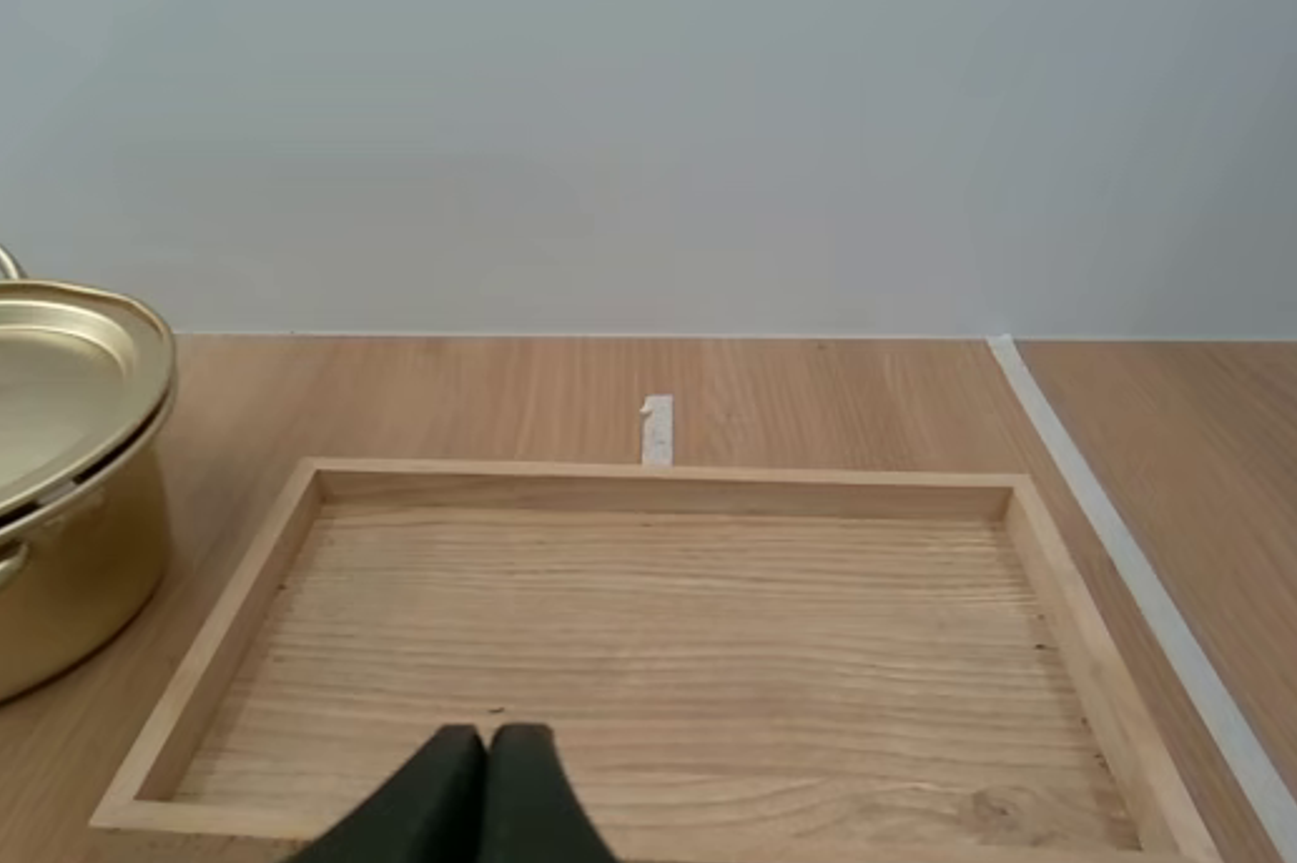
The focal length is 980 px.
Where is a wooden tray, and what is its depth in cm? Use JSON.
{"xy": [836, 696], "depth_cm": 27.6}
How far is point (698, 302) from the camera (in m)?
0.47
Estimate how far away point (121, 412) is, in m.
0.29
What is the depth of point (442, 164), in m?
0.44
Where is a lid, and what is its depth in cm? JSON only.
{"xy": [28, 380], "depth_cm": 30.5}
